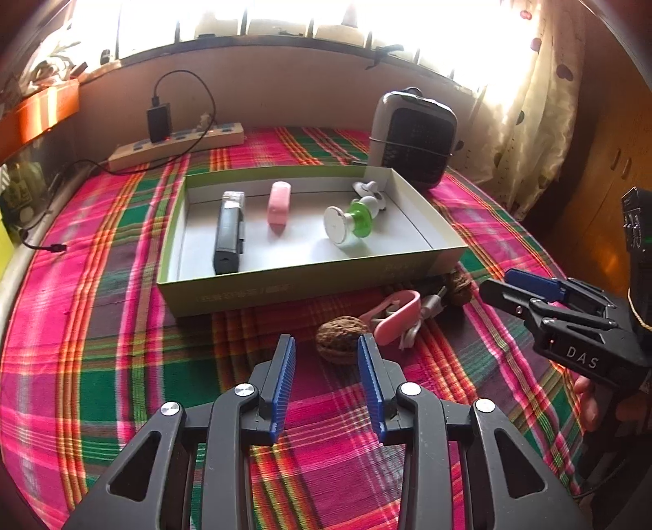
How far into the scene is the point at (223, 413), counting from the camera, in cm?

6.4

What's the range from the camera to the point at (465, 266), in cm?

23.4

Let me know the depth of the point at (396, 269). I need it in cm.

18.2

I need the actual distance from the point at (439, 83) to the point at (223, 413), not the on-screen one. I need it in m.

0.780

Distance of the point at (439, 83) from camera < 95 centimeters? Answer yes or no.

Yes

